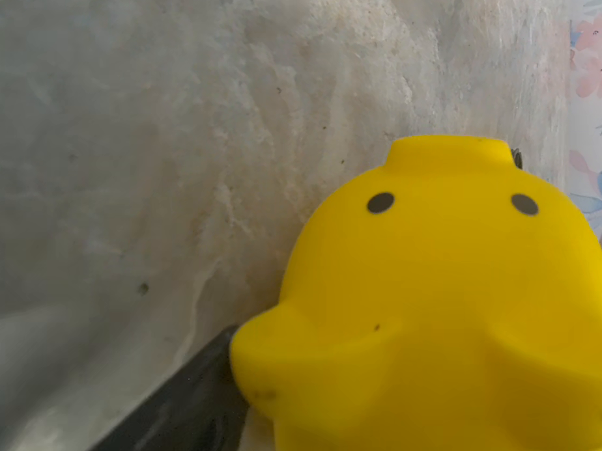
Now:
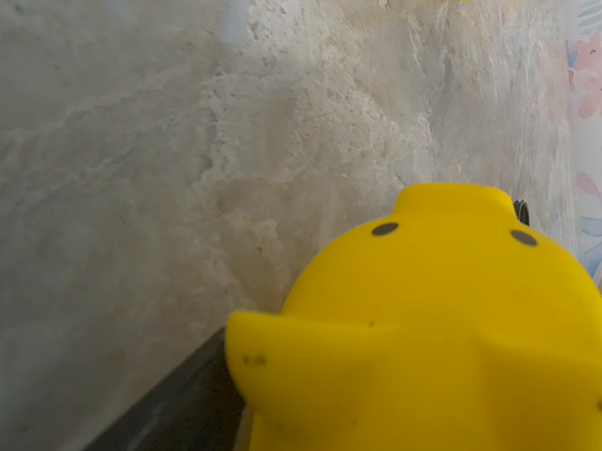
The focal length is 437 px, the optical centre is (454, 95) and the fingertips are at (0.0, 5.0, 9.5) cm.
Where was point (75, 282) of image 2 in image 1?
[120, 49]
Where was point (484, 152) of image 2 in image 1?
[485, 90]
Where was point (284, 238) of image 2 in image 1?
[300, 89]
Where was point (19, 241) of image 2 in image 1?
out of view
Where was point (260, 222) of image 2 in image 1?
[281, 65]
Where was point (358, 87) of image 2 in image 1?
out of view
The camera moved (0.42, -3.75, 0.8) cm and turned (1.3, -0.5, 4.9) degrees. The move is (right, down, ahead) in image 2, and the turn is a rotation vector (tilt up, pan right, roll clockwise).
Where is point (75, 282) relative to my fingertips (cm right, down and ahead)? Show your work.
Same point in image 1: (120, 49)
Lens distortion: small
Without the rotation = (120, 49) rotated by (-1.3, 0.5, -4.9) degrees = (124, 88)
Disparity in y = 88 - 282 = -194 px
Pixels from centre = 88 - 95 = -7 px
Depth = (focal length * move down - pixels from centre * move ahead) / disparity = (437 * (-3.75) - (-7) * 0.8) / (-194) = (-1638.75 - (-5.6)) / (-194) = -1633.15 / (-194) = 8.4 cm
Right of the camera ≈ -7.3 cm
Down from the camera ≈ 3.4 cm
From the fingertips = (right, down, depth) - fingertips = (-7.3, 3.4, 8.4) - (0.0, 5.0, 9.5) = (-7.3, -1.6, -1.1) cm
Between the fingers? no
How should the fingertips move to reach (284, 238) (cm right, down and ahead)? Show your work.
Same point in image 1: (300, 89)
Lens distortion: small
Without the rotation = (300, 89) rotated by (-1.3, 0.5, -4.9) degrees = (305, 112)
Disparity in y = 112 - 238 = -126 px
Pixels from centre = 112 - 95 = 17 px
Depth = (focal length * move down - pixels from centre * move ahead) / disparity = (437 * (-3.75) - 17 * 0.8) / (-126) = (-1638.75 - 13.6) / (-126) = -1652.35 / (-126) = 13.1 cm
Right of the camera ≈ -5.1 cm
Down from the camera ≈ 4.0 cm
From the fingertips = (right, down, depth) - fingertips = (-5.1, 4.0, 13.1) - (0.0, 5.0, 9.5) = (-5.1, -1.0, 3.6) cm
Between the fingers? no
